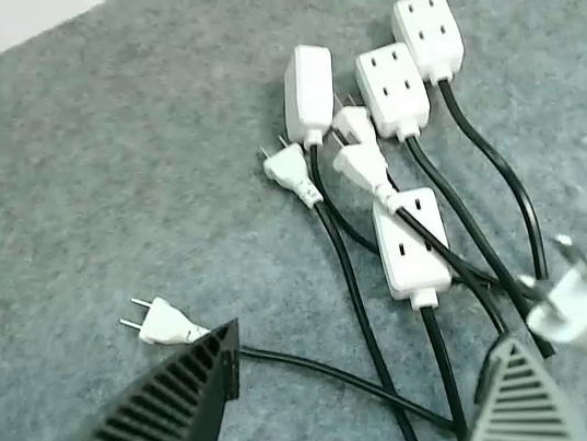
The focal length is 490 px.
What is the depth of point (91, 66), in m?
0.353
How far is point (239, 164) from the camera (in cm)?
29.3
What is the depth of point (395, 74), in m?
0.270
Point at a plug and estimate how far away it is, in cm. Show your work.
Position in the image: (424, 24)
Edges: (408, 47), (457, 27)
Size in the image = √((457 − 408)² + (47 − 27)²) = 53 px
True size ≈ 2.9 cm
Distance = focal length × true size / size in the image = 490 × 2.9 / 53 = 26.8 cm
